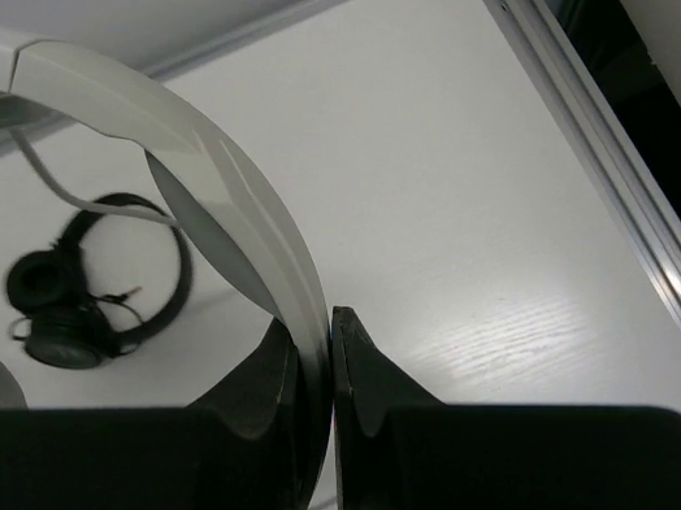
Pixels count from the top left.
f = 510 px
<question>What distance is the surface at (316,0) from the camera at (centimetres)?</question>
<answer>54.6 cm</answer>
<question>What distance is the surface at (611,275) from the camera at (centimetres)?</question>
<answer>42.7 cm</answer>
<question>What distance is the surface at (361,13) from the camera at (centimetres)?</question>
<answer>52.7 cm</answer>
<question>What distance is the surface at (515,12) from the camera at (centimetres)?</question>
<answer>51.3 cm</answer>
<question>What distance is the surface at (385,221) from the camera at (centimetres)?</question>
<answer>46.9 cm</answer>
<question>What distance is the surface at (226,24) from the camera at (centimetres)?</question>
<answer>56.8 cm</answer>
